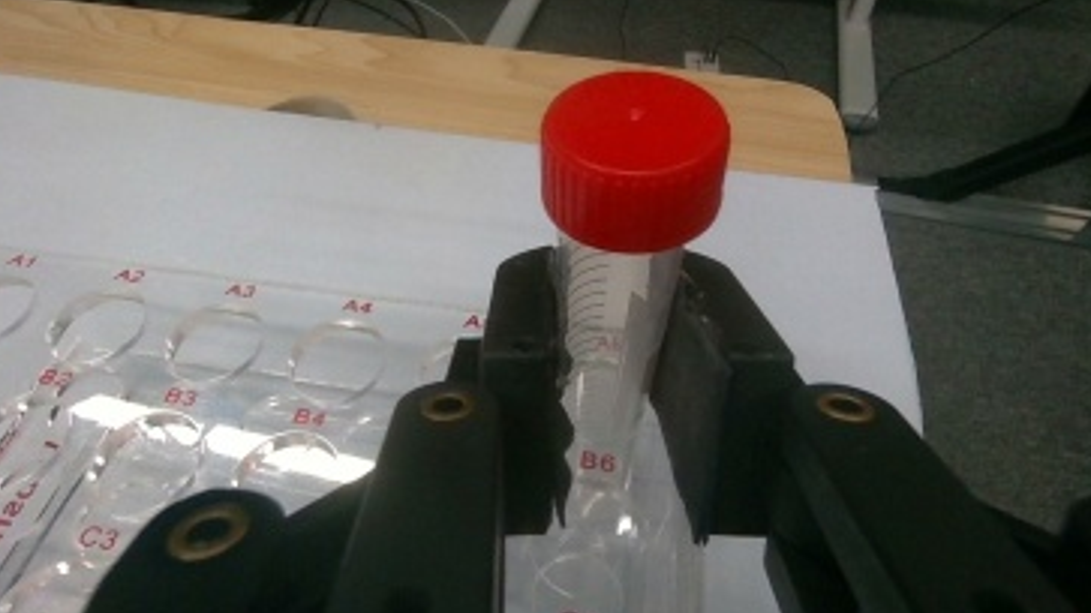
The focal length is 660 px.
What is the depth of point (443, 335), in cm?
12.2
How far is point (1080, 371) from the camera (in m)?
0.925
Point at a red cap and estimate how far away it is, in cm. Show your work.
Position in the image: (635, 142)
Opposite edges: (542, 162), (725, 162)
Span in the image = 725 − 542 = 183 px
True span ≈ 1.8 cm
Distance = focal length × true span ÷ span in the image = 660 × 1.8 ÷ 183 = 6.5 cm
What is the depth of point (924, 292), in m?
1.013
